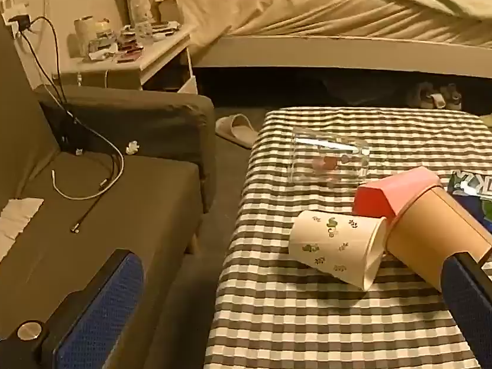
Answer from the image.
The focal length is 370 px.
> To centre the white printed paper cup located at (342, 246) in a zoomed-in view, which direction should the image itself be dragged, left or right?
left
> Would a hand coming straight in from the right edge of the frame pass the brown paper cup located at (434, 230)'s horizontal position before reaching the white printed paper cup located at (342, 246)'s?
yes
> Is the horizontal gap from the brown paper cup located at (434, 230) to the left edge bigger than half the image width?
yes
